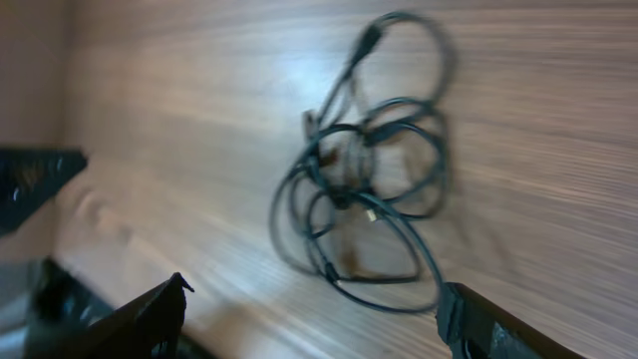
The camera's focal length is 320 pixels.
Prompt: Compute the depth of the surface at (163, 318) in camera coordinates.
Response: 81 mm

Prompt: Compute the depth of the surface at (272, 309) in camera coordinates.
Response: 436 mm

Prompt: Compute the depth of the surface at (130, 337) in camera coordinates.
Response: 67 mm

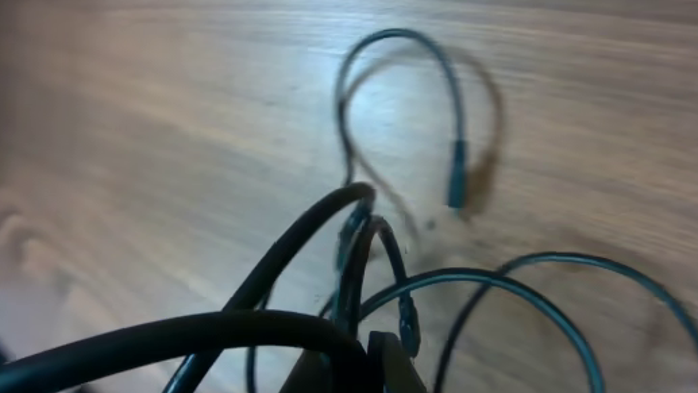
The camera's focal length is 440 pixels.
Prompt: Compute the depth of the surface at (66, 245) in camera coordinates.
Response: 572 mm

Prompt: Compute the depth of the surface at (478, 164) in camera coordinates.
Response: 296 mm

Prompt: Compute the depth of the surface at (323, 305) in camera coordinates.
Response: 362 mm

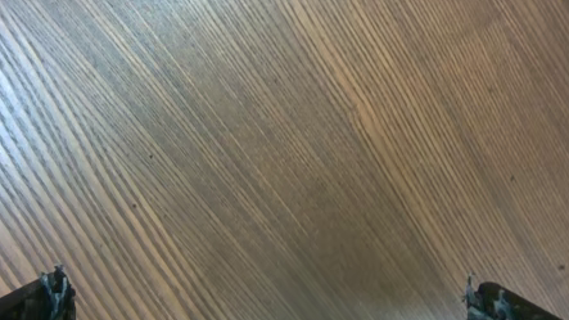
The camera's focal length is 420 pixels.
Prompt: Compute the depth of the surface at (89, 117) in camera coordinates.
Response: 224 mm

Prompt: Compute the depth of the surface at (220, 103) in camera coordinates.
Response: 227 mm

Prompt: Compute the depth of the surface at (356, 66) in camera coordinates.
Response: 228 mm

